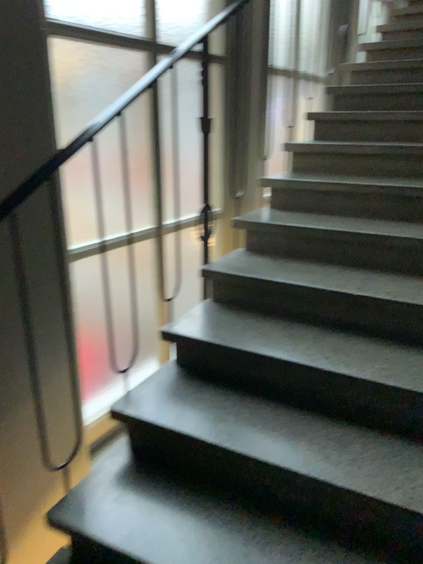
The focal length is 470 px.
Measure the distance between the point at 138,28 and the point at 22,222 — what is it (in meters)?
1.24

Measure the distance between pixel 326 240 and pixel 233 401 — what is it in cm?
82

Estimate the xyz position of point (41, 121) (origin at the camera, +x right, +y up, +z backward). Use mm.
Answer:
(-544, 499, -1519)

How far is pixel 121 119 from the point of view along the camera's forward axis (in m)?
2.18

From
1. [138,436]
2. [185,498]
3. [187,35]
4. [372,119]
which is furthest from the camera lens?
[372,119]

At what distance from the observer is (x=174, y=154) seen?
2520mm

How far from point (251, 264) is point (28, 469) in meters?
1.18

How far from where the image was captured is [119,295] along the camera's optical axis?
247cm

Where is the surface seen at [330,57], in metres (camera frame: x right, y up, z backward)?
(0.84, 1.53, -3.29)

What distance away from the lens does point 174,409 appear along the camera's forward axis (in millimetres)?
1544

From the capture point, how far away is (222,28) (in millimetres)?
2553

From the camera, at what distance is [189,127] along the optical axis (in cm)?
270

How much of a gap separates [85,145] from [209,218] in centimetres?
65

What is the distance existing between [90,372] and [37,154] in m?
1.25

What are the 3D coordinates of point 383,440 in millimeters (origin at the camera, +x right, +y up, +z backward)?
(514, -491, -1402)

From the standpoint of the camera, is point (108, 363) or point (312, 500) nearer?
point (312, 500)

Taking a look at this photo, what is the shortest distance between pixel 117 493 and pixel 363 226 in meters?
1.38

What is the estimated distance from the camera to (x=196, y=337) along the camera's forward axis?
1703 millimetres

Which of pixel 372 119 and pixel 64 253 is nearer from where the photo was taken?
pixel 64 253

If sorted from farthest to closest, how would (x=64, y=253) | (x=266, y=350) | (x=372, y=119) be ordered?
(x=372, y=119) > (x=64, y=253) > (x=266, y=350)

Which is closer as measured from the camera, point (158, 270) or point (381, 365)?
point (381, 365)

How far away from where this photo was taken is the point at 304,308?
1.81m

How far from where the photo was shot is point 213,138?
2.77 metres
